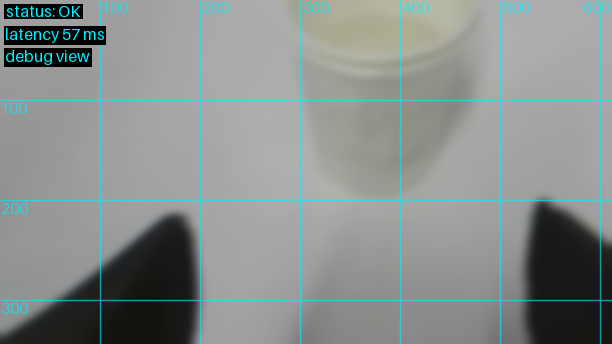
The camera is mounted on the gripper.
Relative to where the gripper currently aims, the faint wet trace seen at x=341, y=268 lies 0.3 in to the left and 3.3 in down.
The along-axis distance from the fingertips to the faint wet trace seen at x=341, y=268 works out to 4.2 in.
